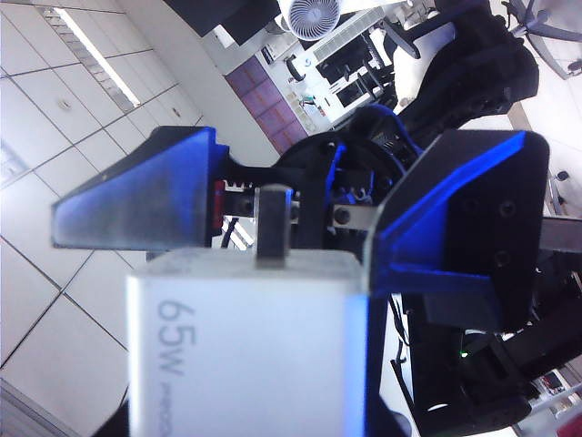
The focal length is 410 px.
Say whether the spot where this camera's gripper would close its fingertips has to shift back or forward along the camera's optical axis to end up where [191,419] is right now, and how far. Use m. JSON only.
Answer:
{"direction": "back", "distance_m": 0.019}

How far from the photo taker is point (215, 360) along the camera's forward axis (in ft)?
0.253

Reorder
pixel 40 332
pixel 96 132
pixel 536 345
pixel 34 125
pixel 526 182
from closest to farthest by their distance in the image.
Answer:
pixel 526 182, pixel 536 345, pixel 40 332, pixel 34 125, pixel 96 132

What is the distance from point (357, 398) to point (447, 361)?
1.098 ft

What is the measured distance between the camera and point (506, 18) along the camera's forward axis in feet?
5.450

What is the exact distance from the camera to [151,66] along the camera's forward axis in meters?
4.904

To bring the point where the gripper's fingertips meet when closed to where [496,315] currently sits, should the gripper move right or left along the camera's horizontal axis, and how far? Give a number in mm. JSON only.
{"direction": "right", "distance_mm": 72}

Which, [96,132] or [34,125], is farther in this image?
[96,132]

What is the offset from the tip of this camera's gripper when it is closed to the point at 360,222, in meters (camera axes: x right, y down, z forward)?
(0.033, -0.035, 0.060)

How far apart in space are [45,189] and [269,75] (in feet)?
10.685

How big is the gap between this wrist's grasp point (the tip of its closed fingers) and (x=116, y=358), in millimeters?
2506

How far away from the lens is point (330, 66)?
12.256ft

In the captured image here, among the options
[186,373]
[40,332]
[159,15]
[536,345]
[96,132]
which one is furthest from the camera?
[159,15]

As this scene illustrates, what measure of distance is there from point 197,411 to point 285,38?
205.95 inches

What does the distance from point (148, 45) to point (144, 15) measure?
0.333 m

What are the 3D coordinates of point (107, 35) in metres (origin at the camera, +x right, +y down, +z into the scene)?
(-1.924, -1.856, 4.241)

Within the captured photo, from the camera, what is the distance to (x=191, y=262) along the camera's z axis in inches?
3.39

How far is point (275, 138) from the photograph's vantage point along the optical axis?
5.378m

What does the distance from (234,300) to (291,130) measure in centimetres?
536.4

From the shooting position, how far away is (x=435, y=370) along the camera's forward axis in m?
0.381

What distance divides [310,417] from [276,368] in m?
0.011

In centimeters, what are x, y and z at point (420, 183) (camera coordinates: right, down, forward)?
(3.1, -0.8, 10.3)

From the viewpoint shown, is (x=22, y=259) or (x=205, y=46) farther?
(x=205, y=46)

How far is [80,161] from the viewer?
2.879 m

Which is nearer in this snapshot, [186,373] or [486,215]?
[186,373]

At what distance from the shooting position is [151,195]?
122 mm

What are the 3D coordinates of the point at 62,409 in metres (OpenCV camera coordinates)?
(-1.056, 0.867, 1.870)
